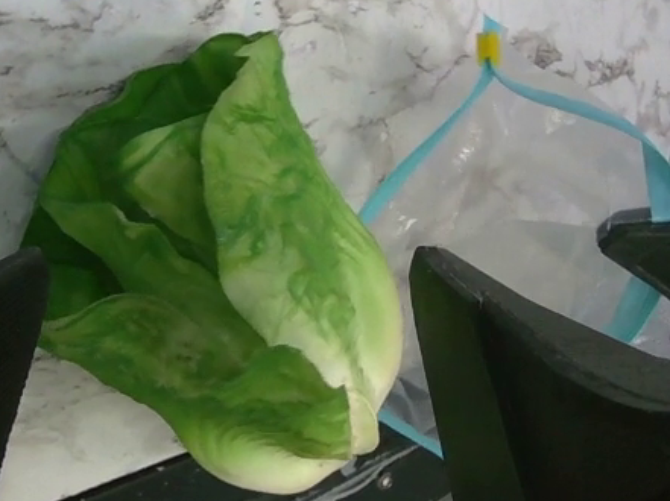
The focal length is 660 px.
The gap from the gripper tips to the lettuce at (234,260) is around 25 mm.
